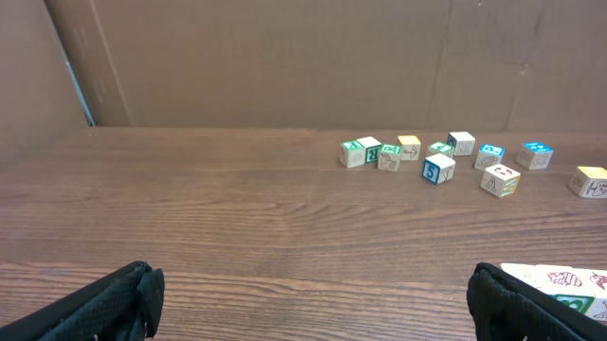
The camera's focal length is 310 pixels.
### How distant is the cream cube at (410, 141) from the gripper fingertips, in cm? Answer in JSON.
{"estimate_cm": 43.1}

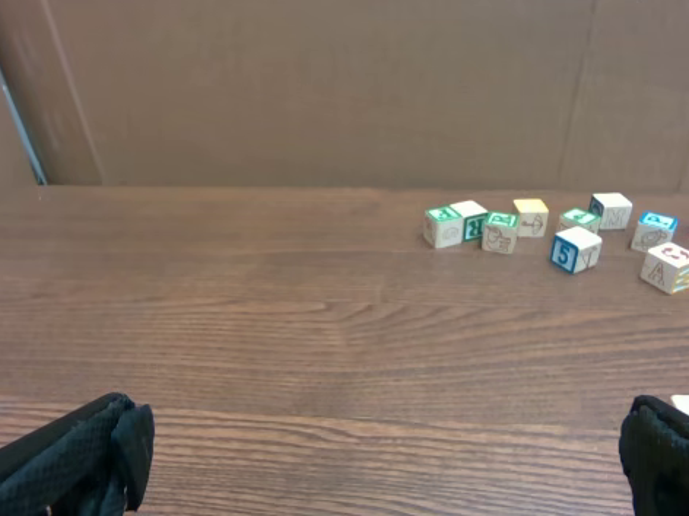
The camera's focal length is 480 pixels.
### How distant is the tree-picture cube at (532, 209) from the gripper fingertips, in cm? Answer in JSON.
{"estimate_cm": 42.4}

